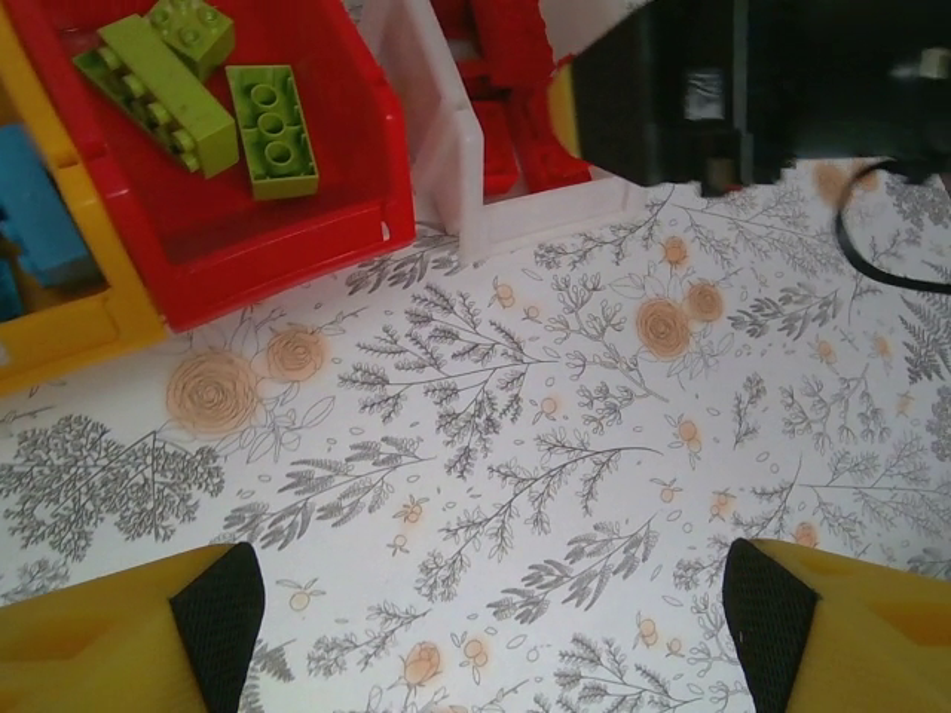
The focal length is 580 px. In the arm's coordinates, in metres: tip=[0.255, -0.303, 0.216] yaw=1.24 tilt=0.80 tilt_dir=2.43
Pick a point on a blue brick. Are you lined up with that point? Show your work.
Blue brick: at (37, 223)
Spot straight below the gripper: (340, 539)
Error right in the image ≈ -0.131 m
Error up in the image ≈ 0.124 m
Image right, in the arm's axes = (cos(yaw), sin(yaw)) = (cos(1.24), sin(1.24)) = (0.325, 0.946)
Image up, in the arm's axes = (-sin(yaw), cos(yaw)) = (-0.946, 0.325)
Move = error right × image right + error up × image up = -0.131 × (0.325, 0.946) + 0.124 × (-0.946, 0.325) = (-0.160, -0.084) m
Goal = tip + move = (0.255, -0.303) + (-0.160, -0.084) = (0.095, -0.387) m
Distance to move = √((-0.160)² + (-0.084)²) = 0.181 m
Lined up (within 0.02 m)? 0.181 ≥ 0.02, so no
